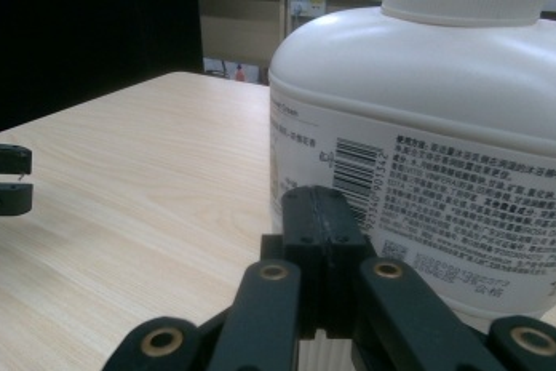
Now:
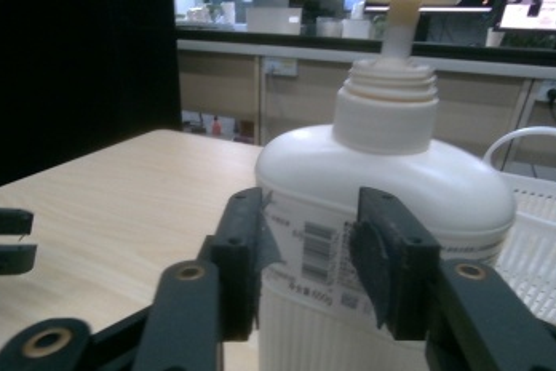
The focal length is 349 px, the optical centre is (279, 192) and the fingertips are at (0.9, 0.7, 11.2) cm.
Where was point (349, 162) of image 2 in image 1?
[410, 44]
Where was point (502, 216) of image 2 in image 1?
out of view
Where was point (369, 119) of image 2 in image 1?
out of view
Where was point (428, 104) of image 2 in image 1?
out of view
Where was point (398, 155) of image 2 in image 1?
[492, 28]
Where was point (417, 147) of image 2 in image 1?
[523, 15]
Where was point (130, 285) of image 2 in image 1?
[139, 230]
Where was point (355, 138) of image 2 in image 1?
[422, 4]
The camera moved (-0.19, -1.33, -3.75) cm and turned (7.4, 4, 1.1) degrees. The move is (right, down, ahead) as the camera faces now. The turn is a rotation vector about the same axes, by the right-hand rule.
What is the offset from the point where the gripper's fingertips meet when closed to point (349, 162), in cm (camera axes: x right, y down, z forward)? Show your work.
Match in image 1: (410, 44)
Lens distortion: small
With the camera's turn undone = (410, 44) rotated by (-7.4, -4, -1.1) degrees = (376, 95)
Parallax in y = 95 − 162 = -67 px
Pixels from centre = 95 − 192 = -97 px
Depth = (focal length × move down − pixels from centre × move ahead) ÷ parallax = (349 × (-1.33) − (-97) × (-3.75)) ÷ (-67) = (-464.17 − 363.75) ÷ (-67) = -827.92 ÷ (-67) = 12.4 cm
Right of the camera = (x − centre x) × depth ÷ focal length = (349 − 279) × 12.4 ÷ 349 = 2.5 cm
Down from the camera = (y − centre y) × depth ÷ focal length = (162 − 192) × 12.4 ÷ 349 = -1.1 cm
From the fingertips = (right, down, depth) − fingertips = (2.5, -1.1, 12.4) − (0.9, 0.7, 11.2) = (1.6, -1.8, 1.2) cm
Between the fingers? no
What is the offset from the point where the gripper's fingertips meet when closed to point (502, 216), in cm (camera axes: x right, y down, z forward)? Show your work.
Match in image 1: out of view, so can't triangulate
Estimated depth ≈ 11.4 cm
Right of the camera = (x − centre x) × depth ÷ focal length = (502 − 279) × 11.4 ÷ 349 = 7.3 cm
Down from the camera = (y − centre y) × depth ÷ focal length = (216 − 192) × 11.4 ÷ 349 = 0.8 cm
From the fingertips = (right, down, depth) − fingertips = (7.3, 0.8, 11.4) − (0.9, 0.7, 11.2) = (6.4, 0.1, 0.2) cm
Between the fingers? no
